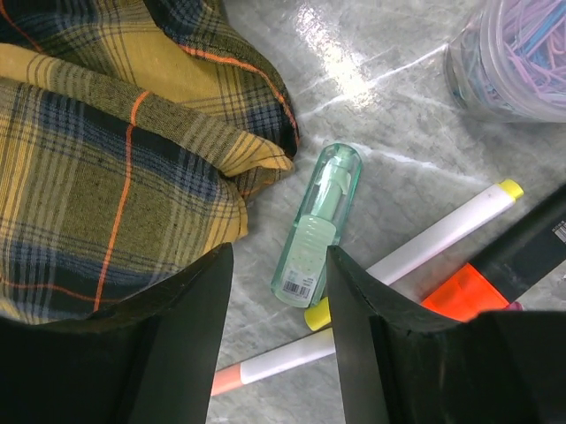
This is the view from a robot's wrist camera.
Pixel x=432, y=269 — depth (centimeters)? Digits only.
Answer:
17.9
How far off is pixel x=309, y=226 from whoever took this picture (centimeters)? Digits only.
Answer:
17.4
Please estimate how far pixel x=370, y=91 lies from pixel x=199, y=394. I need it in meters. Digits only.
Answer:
0.145
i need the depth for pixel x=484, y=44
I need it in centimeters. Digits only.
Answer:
12.4
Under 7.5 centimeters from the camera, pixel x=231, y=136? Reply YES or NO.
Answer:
NO
